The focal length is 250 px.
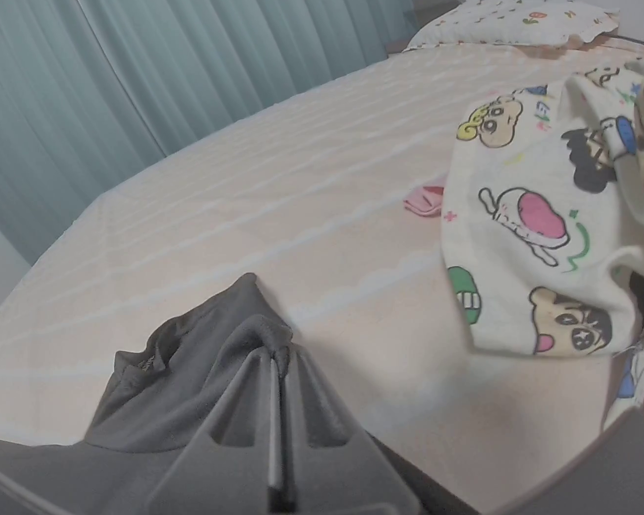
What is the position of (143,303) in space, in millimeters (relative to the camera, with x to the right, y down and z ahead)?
(-178, 54, 222)

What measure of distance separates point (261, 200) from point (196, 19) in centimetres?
116.4

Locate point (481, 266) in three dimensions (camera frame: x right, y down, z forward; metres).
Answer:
(0.082, 0.006, 0.125)

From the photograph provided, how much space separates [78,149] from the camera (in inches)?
35.70

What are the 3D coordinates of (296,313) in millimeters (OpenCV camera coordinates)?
(-16, 38, 171)

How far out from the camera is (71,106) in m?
0.75

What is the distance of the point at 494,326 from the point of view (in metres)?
0.10

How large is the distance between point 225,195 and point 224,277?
0.584 ft

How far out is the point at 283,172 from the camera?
0.34m

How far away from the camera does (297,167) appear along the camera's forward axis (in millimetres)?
335

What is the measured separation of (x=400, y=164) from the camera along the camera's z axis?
0.853 ft

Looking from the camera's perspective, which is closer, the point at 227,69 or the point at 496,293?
the point at 496,293

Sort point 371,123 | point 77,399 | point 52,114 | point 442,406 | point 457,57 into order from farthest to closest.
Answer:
point 52,114, point 457,57, point 371,123, point 77,399, point 442,406

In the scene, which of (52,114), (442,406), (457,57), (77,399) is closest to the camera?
(442,406)

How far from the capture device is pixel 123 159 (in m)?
1.03

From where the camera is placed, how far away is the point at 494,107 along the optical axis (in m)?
0.15

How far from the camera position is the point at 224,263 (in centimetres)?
23.3

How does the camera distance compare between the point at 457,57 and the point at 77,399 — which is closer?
the point at 77,399

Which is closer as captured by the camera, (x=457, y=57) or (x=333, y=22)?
(x=457, y=57)

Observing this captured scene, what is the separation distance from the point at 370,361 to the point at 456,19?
1099 mm

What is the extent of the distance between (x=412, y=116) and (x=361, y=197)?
0.21 m

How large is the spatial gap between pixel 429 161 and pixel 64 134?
1685 mm

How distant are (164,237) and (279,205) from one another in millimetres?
180
